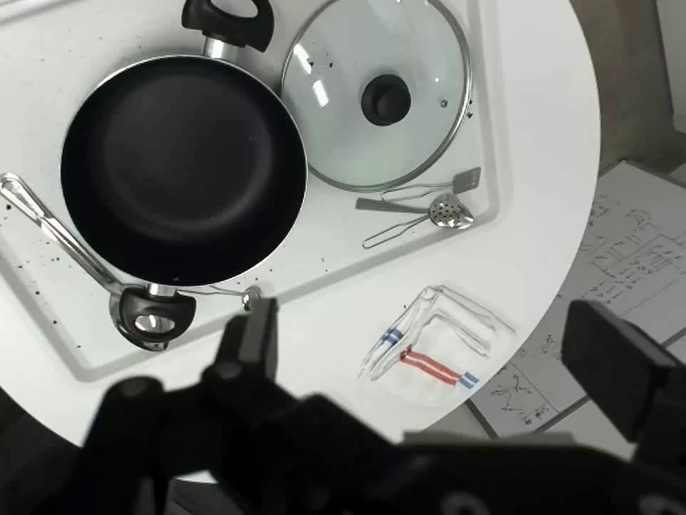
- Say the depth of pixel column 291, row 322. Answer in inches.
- Roughly 30.4 inches.
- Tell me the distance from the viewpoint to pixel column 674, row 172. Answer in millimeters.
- Roughly 1740 millimeters.
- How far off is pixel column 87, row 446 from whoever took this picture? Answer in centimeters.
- Roughly 8.9 centimeters.
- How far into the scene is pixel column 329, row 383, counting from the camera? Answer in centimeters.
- Roughly 85.1 centimeters.
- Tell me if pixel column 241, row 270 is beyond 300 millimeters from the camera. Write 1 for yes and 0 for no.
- 1
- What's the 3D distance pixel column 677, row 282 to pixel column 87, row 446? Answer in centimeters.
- Roughly 157.7 centimeters.
